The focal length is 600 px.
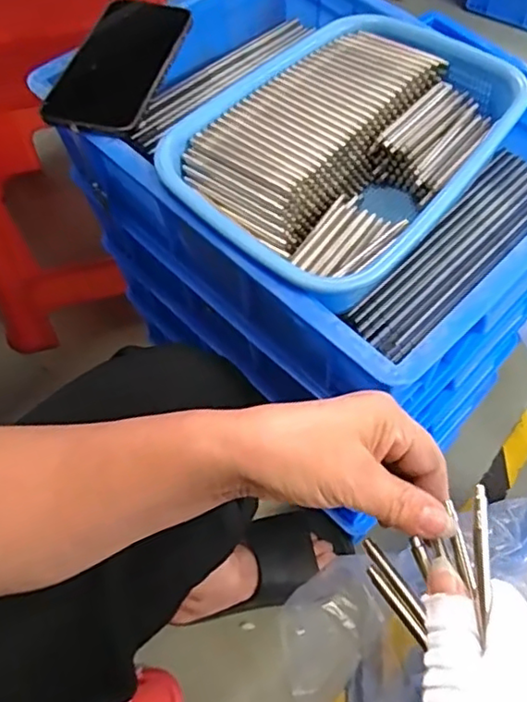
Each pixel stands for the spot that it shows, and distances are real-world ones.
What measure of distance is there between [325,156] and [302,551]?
491mm

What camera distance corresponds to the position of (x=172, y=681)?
734 millimetres

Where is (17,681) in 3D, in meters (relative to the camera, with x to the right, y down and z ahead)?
(-0.144, 0.196, 0.392)

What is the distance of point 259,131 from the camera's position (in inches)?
18.48

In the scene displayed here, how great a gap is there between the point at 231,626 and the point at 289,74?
2.101 feet

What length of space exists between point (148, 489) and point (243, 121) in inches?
11.76

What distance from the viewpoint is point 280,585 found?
0.711 metres

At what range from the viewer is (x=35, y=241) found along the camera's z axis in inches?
47.77

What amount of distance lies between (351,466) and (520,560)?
17.52 inches

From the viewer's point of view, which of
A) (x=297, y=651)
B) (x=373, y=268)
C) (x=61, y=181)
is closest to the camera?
(x=373, y=268)

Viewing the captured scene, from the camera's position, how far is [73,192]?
1.150 m

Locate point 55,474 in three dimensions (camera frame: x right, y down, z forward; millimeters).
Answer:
(-105, 62, 329)

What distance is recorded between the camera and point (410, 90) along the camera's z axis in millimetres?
496

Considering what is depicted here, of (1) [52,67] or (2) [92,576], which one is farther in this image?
(1) [52,67]

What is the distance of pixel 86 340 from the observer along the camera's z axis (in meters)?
0.938

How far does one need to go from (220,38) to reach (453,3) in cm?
109.1

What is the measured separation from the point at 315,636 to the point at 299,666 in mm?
36

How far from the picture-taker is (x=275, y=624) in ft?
2.485

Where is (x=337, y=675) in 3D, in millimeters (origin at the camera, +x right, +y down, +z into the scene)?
(90, 379, 719)

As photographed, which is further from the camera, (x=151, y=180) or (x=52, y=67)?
(x=52, y=67)

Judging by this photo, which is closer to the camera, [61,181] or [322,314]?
[322,314]

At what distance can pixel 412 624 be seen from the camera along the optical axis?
0.995 feet

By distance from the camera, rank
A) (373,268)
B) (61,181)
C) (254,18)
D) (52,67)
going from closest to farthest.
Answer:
(373,268) → (52,67) → (254,18) → (61,181)
